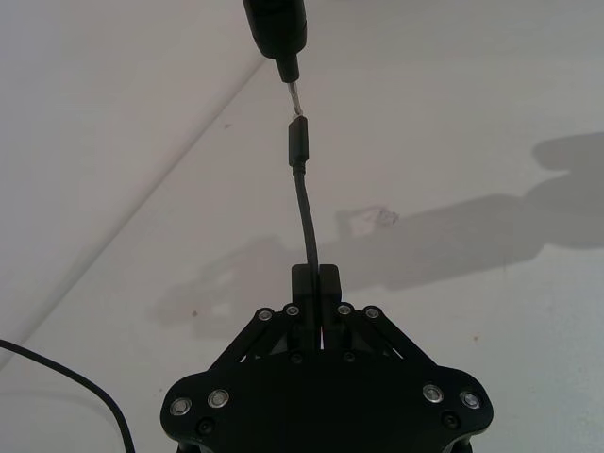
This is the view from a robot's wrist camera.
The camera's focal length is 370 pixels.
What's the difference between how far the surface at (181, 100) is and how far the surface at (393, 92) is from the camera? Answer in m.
0.091 m

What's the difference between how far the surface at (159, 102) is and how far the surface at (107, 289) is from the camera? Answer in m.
0.105 m

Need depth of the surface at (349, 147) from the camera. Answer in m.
0.394 m

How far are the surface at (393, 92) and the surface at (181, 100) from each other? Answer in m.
0.291 m

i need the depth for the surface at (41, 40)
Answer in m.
0.364 m

